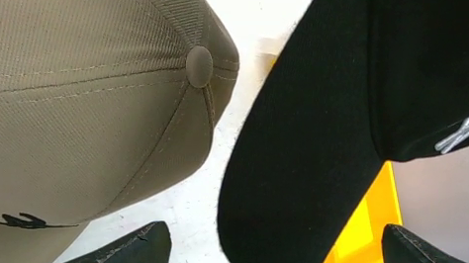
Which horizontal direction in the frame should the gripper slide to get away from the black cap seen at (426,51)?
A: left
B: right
A: left
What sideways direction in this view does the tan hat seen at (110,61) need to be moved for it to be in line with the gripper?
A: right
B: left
A: right
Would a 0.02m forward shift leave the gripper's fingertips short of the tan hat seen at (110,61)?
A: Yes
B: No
A: Yes
